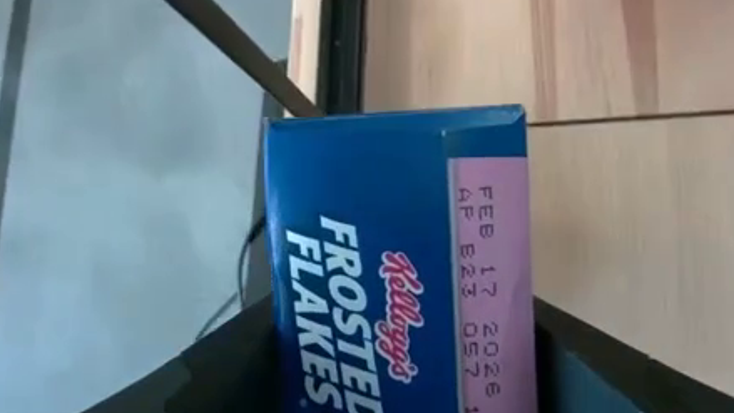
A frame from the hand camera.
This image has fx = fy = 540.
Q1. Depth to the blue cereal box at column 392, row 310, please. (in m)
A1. 0.079

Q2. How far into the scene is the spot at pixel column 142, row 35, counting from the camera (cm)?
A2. 141.7

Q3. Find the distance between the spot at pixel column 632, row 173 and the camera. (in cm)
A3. 20.1

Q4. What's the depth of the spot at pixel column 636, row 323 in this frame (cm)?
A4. 19.2

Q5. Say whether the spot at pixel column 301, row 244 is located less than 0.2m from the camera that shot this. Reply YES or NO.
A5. YES

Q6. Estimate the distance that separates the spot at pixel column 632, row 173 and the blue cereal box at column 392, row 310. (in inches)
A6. 6.2

